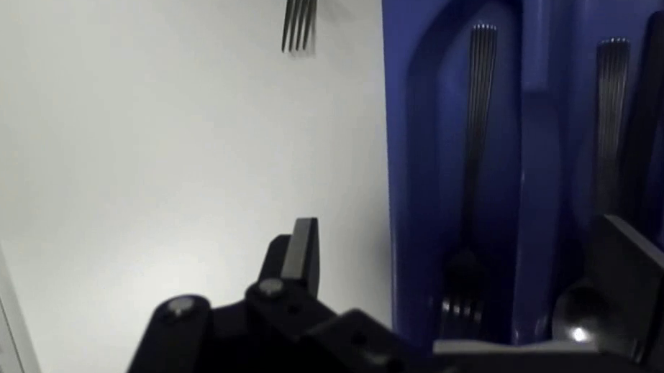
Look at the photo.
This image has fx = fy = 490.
Q1. Which of the surface at x=325, y=295 and the blue tray near x=539, y=130 is the camera farther from?
A1. The surface at x=325, y=295.

Q2. depth of the spoon near x=579, y=319
In cm, please. Roughly is fine. Don't use digits.
A2. Twenty-six centimetres.

Q3. Is the plain dark handle near x=651, y=79 nearer to the camera than the surface at x=91, y=139, or the other way round?
A3. The plain dark handle near x=651, y=79.

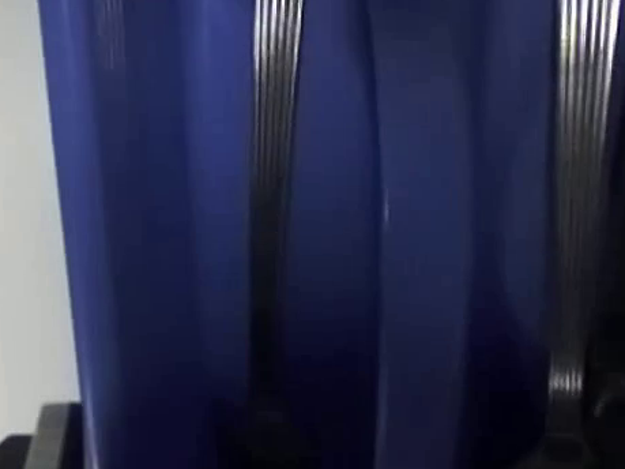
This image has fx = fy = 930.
Q4. depth of the surface at x=86, y=52
In cm, please. Roughly is fine. Don't use digits.
A4. Twenty centimetres.

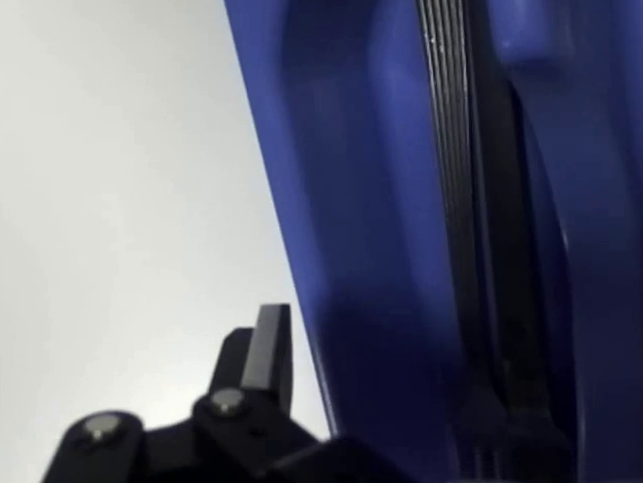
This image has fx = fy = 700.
Q5. depth of the surface at x=562, y=176
In cm, please. Roughly is fine. Don't use digits.
A5. Seventeen centimetres.

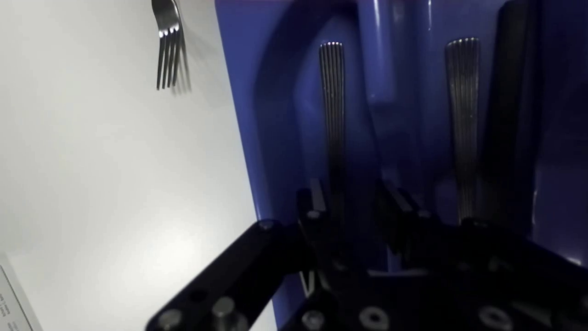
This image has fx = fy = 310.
Q6. depth of the black-handled metal fork near x=169, y=50
In cm, please. Roughly is fine. Don't use digits.
A6. Twenty-two centimetres.

